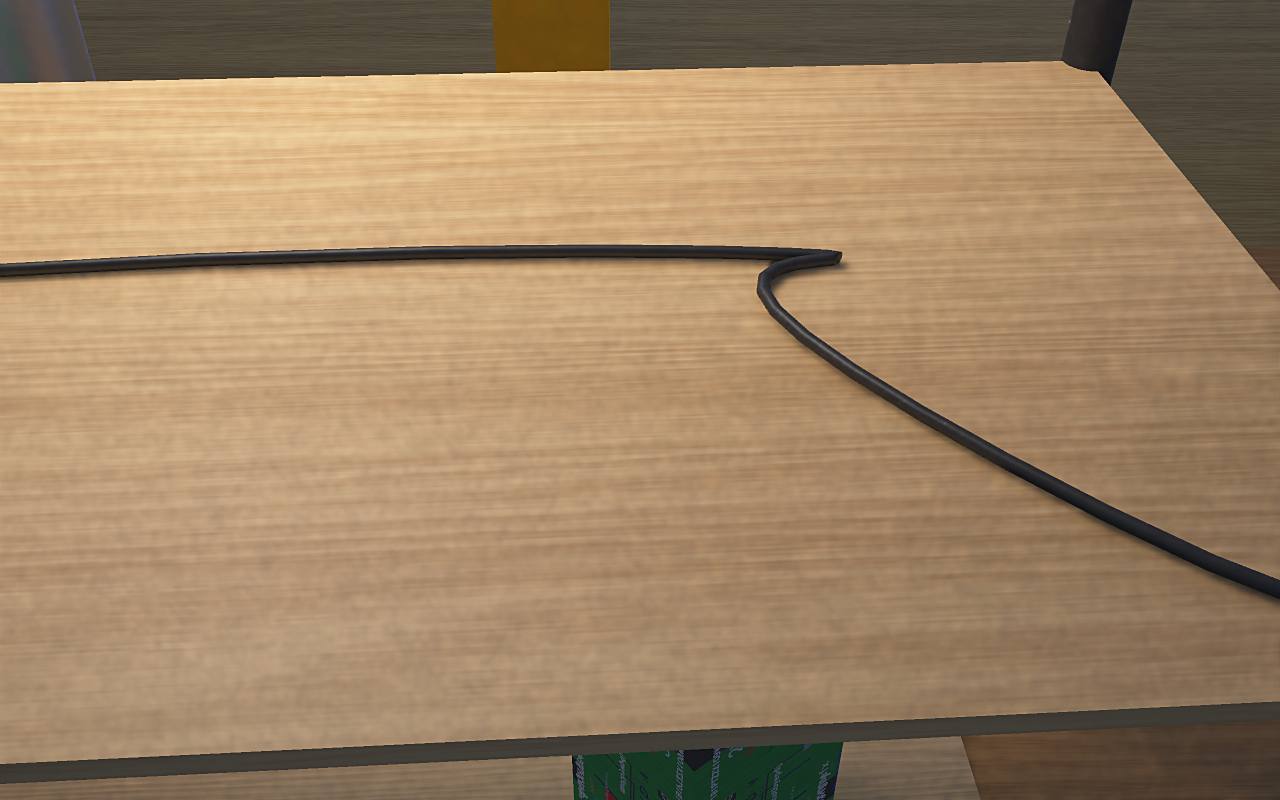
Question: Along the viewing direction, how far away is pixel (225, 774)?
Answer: roughly 20.8 in

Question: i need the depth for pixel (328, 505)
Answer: roughly 9.0 in

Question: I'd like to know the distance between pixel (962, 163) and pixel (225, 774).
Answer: roughly 15.6 in

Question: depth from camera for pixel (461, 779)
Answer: roughly 20.7 in

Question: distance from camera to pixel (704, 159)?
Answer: roughly 13.2 in

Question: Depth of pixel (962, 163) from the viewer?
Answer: roughly 13.2 in

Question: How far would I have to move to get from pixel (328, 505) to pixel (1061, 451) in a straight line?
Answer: roughly 5.6 in

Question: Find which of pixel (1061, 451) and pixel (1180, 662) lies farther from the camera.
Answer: pixel (1061, 451)

